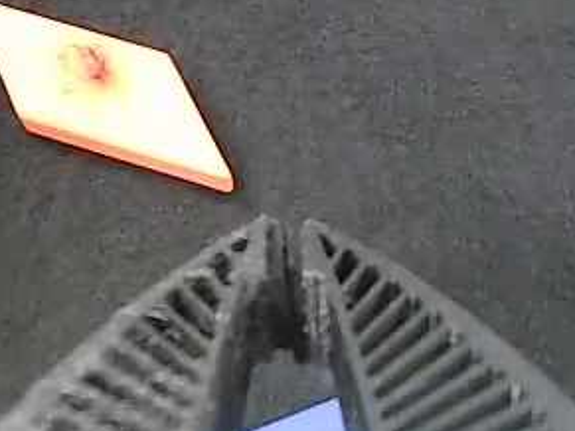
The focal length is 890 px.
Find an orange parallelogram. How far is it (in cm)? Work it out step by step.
Position in the image: (103, 93)
Edges: (85, 147), (118, 39)
Size in the image = sqrt((118 - 85)**2 + (147 - 39)**2) = 113 px
Real size ~ 2.6 cm
Distance = focal length * real size / size in the image = 890 * 2.6 / 113 = 20.5 cm
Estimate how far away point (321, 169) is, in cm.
20.2
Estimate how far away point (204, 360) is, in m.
0.104
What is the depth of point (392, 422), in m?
0.095
